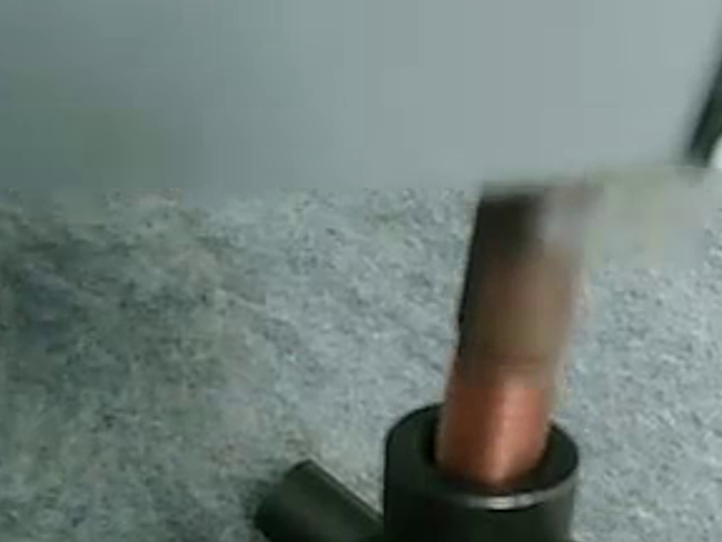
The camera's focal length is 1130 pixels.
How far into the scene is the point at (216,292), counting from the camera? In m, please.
0.283 meters
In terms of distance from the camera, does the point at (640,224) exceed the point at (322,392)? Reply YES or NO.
YES
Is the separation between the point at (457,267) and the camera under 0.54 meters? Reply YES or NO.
YES
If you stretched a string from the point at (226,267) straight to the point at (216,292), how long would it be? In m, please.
0.011 meters
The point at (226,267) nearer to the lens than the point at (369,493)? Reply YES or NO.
NO
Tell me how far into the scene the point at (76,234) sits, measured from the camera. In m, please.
0.280 meters
